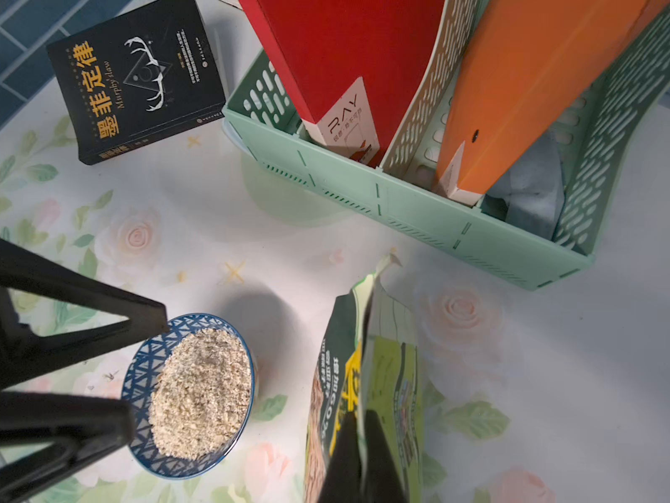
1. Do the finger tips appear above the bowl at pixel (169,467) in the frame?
yes
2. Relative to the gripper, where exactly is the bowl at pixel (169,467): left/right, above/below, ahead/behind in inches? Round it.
left: 6 in, then down: 6 in, then forward: 3 in
